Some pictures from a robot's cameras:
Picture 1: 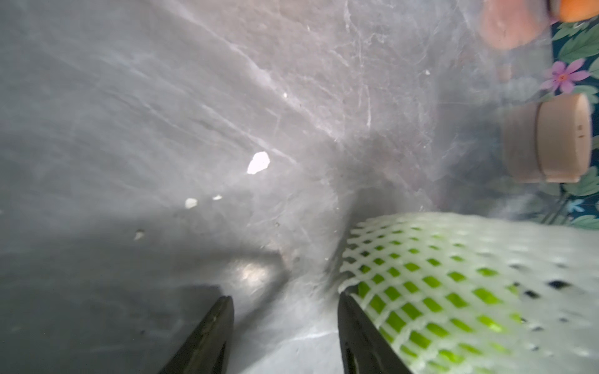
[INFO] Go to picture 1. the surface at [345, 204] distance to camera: 13.4 centimetres.
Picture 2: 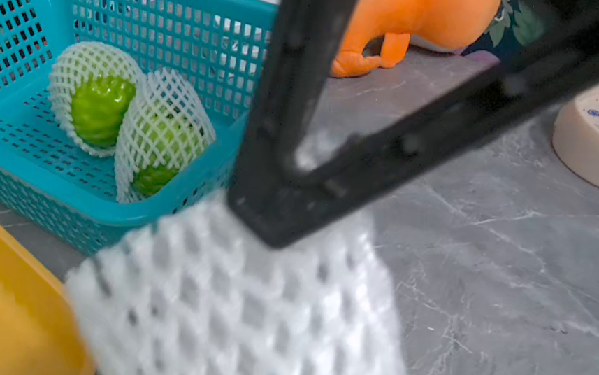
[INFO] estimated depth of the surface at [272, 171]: 8.5 centimetres.
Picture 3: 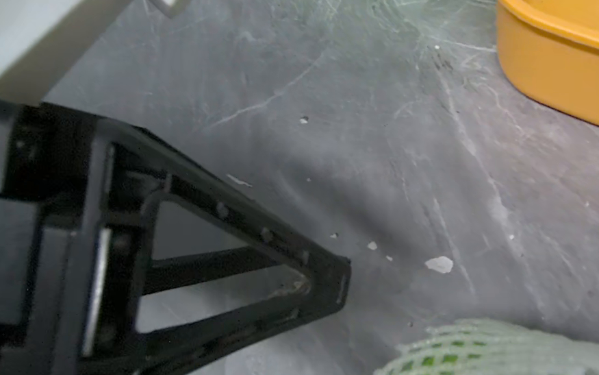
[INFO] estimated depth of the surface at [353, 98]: 28.4 centimetres.
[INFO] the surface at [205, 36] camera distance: 34.7 centimetres.
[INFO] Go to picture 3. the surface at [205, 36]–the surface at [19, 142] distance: 23.9 centimetres.
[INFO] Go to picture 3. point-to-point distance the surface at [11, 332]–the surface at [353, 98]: 21.0 centimetres.
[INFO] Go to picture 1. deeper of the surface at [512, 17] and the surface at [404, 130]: The surface at [512, 17].
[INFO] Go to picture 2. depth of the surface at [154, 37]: 47.6 centimetres.
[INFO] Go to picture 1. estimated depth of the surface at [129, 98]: 8.0 centimetres.
